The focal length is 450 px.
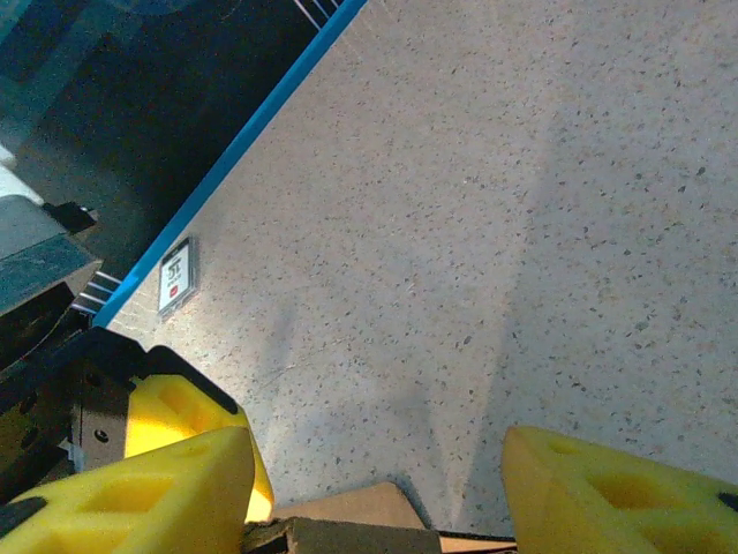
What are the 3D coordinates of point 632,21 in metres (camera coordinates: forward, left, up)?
(0.282, -0.165, 0.164)

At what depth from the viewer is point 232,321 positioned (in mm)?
396

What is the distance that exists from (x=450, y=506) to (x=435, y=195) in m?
0.196

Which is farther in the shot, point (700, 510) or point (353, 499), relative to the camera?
point (353, 499)

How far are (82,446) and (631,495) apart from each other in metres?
0.174

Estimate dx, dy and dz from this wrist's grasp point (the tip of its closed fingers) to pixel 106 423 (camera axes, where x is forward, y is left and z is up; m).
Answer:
(0.062, 0.093, -0.014)

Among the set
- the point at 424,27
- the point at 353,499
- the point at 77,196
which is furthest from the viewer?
the point at 77,196

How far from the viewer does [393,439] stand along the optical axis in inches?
9.95

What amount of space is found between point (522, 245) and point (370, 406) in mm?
130

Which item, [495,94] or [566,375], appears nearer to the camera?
[566,375]

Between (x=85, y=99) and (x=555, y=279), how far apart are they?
20.75 inches

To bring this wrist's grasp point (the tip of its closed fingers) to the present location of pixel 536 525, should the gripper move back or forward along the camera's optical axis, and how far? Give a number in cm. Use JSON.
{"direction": "back", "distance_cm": 1.7}

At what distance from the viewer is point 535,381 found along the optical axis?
0.725ft

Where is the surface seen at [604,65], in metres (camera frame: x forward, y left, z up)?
(0.280, -0.147, 0.136)

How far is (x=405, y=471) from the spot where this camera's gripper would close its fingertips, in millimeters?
162

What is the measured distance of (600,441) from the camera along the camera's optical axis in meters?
0.193

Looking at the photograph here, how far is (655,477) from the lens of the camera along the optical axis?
0.068m

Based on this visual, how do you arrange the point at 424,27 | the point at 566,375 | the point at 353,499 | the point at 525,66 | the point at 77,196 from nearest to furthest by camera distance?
the point at 566,375
the point at 353,499
the point at 525,66
the point at 424,27
the point at 77,196

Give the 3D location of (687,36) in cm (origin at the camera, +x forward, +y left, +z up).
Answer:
(25.4, -18.0, 13.9)

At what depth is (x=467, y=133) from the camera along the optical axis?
0.326m

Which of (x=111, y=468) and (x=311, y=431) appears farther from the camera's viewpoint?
(x=311, y=431)

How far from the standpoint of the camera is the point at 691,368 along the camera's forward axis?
186 mm

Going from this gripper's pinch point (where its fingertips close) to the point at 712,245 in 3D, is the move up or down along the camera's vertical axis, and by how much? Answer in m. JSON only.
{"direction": "up", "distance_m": 0.051}

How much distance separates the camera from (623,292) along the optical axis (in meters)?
0.215

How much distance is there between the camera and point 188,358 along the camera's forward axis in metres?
0.411

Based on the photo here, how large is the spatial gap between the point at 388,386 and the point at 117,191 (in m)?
0.466

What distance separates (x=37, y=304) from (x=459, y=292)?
20.8 centimetres
